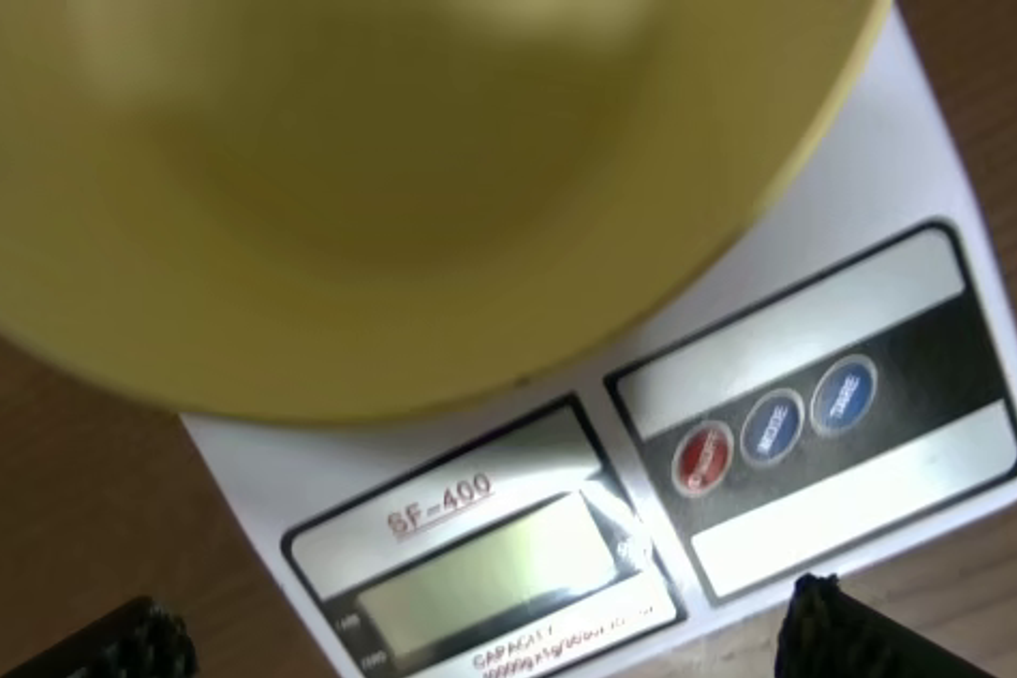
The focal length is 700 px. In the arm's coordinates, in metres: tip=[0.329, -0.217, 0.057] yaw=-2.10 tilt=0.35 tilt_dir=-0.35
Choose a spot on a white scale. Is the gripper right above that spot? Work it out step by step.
White scale: at (509, 543)
Going straight down, the gripper lands at: (494, 528)
Error right in the picture ≈ 0.003 m
Error up in the picture ≈ -0.003 m
Picture right, in the arm's axes = (cos(yaw), sin(yaw)) = (cos(-2.10), sin(-2.10)) = (-0.505, -0.863)
Picture up, in the arm's axes = (-sin(yaw), cos(yaw)) = (0.863, -0.505)
Move = error right × picture right + error up × picture up = 0.003 × (-0.505, -0.863) + (-0.003) × (0.863, -0.505) = (-0.004, -0.001) m
Target = tip + move = (0.329, -0.217) + (-0.004, -0.001) = (0.325, -0.218) m
Length of the move = √((-0.004)² + (-0.001)²) = 0.004 m
Lined up (within 0.02 m)? 0.004 < 0.02, so yes
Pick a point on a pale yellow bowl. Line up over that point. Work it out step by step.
Pale yellow bowl: at (310, 211)
Going straight down, the gripper lands at: (494, 528)
Error right in the picture ≈ -0.030 m
Error up in the picture ≈ 0.060 m
Picture right, in the arm's axes = (cos(yaw), sin(yaw)) = (cos(-2.10), sin(-2.10)) = (-0.505, -0.863)
Picture up, in the arm's axes = (-sin(yaw), cos(yaw)) = (0.863, -0.505)
Move = error right × picture right + error up × picture up = -0.030 × (-0.505, -0.863) + 0.060 × (0.863, -0.505) = (0.067, -0.004) m
Target = tip + move = (0.329, -0.217) + (0.067, -0.004) = (0.396, -0.221) m
Length of the move = √(0.067² + (-0.004)²) = 0.067 m
Lined up before the move (within 0.02 m)? 0.067 ≥ 0.02, so no
